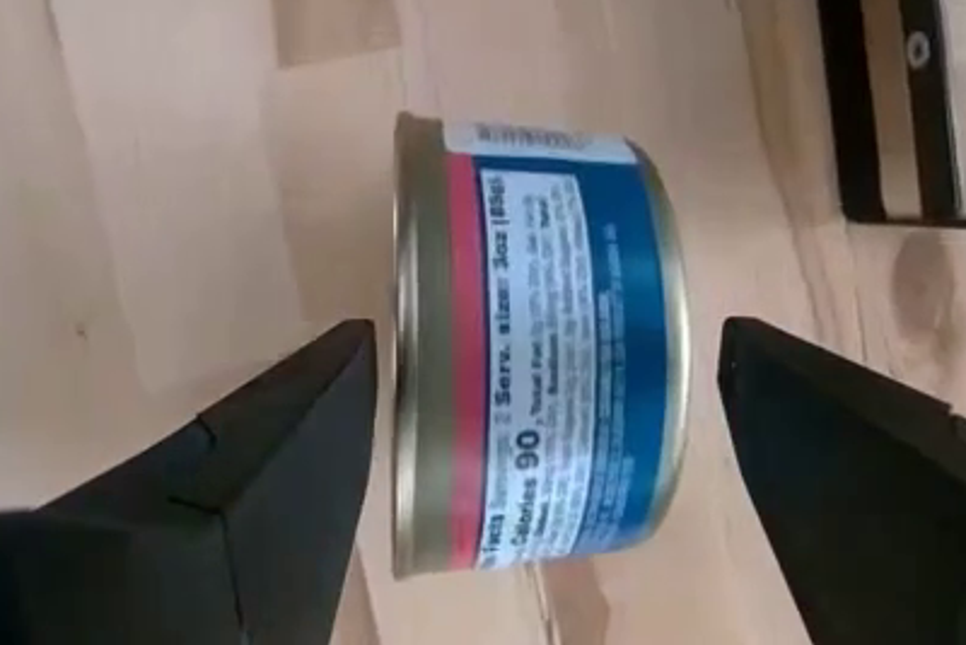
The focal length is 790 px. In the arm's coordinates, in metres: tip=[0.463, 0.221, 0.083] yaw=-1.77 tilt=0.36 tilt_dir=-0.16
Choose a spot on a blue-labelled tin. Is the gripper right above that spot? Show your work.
Blue-labelled tin: at (539, 341)
Spot straight below the gripper: (558, 349)
Error right in the picture ~ -0.003 m
Error up in the picture ~ 0.001 m
Picture right, in the arm's axes = (cos(yaw), sin(yaw)) = (cos(-1.77), sin(-1.77)) = (-0.198, -0.980)
Picture up, in the arm's axes = (-sin(yaw), cos(yaw)) = (0.980, -0.198)
Move = error right * picture right + error up * picture up = -0.003 * (-0.198, -0.980) + 0.001 * (0.980, -0.198) = (0.002, 0.003) m
Target = tip + move = (0.463, 0.221) + (0.002, 0.003) = (0.465, 0.224) m
Distance to move = sqrt(0.002**2 + 0.003**2) = 0.004 m
Lined up (within 0.02 m)? 0.004 < 0.02, so yes
